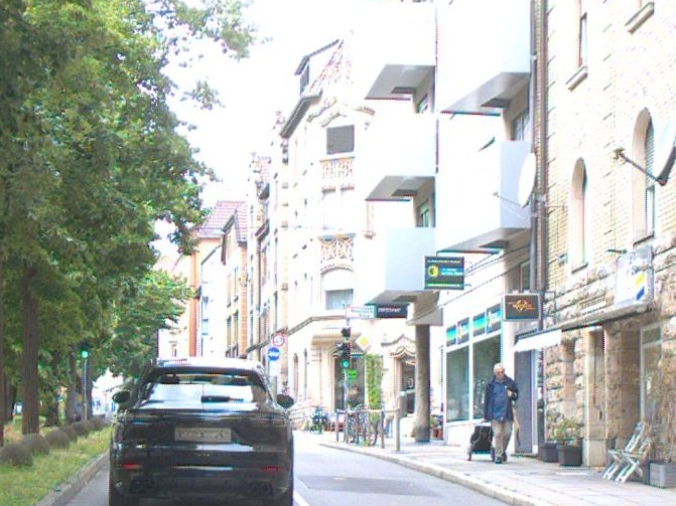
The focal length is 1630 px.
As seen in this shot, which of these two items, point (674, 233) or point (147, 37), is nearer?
point (147, 37)

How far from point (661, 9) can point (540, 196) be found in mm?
7342

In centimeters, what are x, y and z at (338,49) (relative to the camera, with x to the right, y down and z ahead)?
(-5, -896, 7628)

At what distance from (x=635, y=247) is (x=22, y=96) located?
14.5 metres

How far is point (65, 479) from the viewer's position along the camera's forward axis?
20.0m

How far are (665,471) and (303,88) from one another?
2304 inches

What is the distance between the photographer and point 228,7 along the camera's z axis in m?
26.8

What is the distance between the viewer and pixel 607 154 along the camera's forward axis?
2738cm

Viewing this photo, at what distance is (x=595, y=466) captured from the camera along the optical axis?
2775cm

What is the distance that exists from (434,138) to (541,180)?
12.2m

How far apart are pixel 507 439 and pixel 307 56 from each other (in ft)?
160

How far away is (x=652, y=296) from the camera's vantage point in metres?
23.2

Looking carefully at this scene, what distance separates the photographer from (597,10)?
2854 cm

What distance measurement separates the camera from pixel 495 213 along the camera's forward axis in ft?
105

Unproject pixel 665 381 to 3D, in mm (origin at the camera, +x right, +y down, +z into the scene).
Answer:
(4632, 1748, 23241)

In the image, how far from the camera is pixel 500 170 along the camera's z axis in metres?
31.7

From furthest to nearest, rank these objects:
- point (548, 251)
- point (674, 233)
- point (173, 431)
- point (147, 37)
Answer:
point (548, 251) → point (674, 233) → point (147, 37) → point (173, 431)

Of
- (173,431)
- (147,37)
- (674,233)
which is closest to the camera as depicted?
(173,431)

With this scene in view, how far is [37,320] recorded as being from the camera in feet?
112

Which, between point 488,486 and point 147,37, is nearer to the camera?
point 147,37

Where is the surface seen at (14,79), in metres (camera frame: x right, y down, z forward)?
(-2.64, -1.35, 13.29)

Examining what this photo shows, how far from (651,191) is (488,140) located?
39.6 ft
